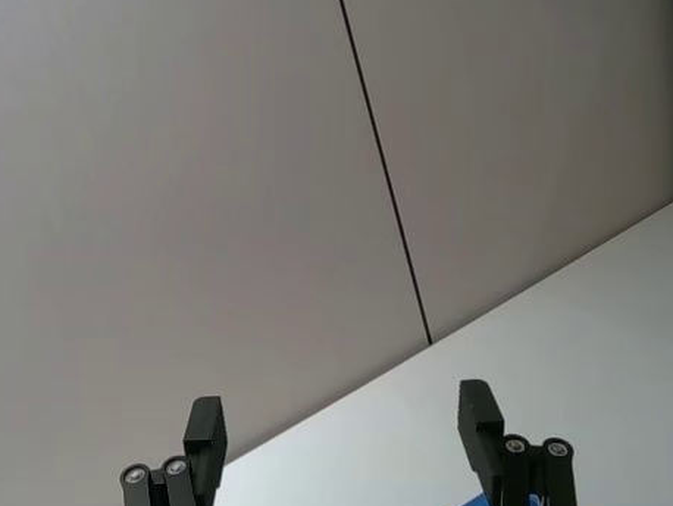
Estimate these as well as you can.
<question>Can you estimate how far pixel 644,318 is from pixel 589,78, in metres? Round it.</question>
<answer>Roughly 0.28 m in a straight line.</answer>
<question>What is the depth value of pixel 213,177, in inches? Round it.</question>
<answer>It's roughly 19 in from the lens.</answer>
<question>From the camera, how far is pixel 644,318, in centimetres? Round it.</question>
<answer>Estimated at 57 cm.</answer>
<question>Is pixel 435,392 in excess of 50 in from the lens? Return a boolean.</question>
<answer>False</answer>
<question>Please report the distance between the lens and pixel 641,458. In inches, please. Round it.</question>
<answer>I'd estimate 17 in.</answer>
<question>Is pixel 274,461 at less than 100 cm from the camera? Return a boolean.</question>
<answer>True</answer>
